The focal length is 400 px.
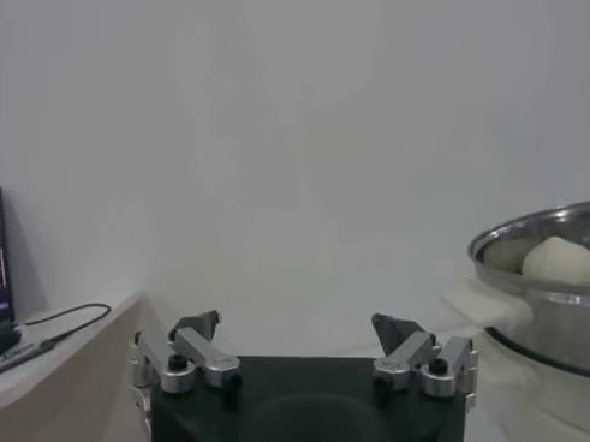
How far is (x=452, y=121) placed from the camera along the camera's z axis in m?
0.678

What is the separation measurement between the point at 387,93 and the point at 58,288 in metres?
0.718

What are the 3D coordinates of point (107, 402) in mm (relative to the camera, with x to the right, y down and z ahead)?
(-381, 369, 781)

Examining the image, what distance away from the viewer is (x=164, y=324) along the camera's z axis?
0.753m

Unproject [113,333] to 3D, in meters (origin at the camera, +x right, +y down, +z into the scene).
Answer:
(-0.358, 0.221, 0.761)

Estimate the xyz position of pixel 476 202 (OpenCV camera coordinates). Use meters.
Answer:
(0.313, -0.032, 0.692)

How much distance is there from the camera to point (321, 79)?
0.684 meters

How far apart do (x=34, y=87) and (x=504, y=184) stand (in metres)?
0.865

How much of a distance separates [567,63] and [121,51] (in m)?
0.757

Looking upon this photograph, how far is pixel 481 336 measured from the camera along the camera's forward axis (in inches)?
16.35

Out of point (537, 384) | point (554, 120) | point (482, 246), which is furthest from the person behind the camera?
point (554, 120)

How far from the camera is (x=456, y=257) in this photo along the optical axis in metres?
0.706

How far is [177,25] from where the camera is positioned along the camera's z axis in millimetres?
688

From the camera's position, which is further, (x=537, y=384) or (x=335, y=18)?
(x=335, y=18)

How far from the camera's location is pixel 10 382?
41.1cm

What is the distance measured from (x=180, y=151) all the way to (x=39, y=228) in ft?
1.054

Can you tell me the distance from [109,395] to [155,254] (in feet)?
1.028

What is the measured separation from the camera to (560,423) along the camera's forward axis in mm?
344

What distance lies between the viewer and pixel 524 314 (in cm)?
32.9

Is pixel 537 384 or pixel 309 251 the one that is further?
pixel 309 251

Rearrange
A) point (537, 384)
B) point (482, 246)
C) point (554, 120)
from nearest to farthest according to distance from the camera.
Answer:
point (537, 384)
point (482, 246)
point (554, 120)

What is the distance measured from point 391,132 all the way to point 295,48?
22.0 centimetres

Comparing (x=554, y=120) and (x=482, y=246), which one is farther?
(x=554, y=120)
